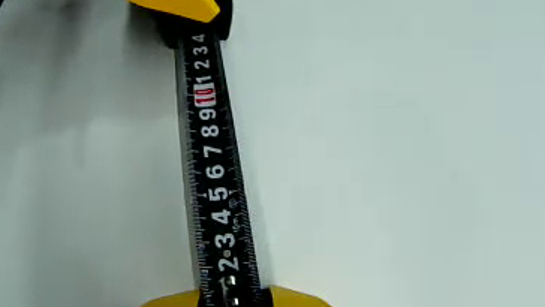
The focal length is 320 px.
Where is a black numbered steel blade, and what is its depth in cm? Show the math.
Pixel: (220, 226)
Edges: (186, 180), (241, 172)
Span in the image = sqrt((241 - 186)^2 + (180 - 172)^2) = 56 px
Actual span: about 2.2 cm
Distance from the camera = focal length * actual span / span in the image = 320 * 2.2 / 56 = 12.6 cm
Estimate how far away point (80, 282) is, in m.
0.13
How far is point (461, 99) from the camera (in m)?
0.15
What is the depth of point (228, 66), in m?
0.17
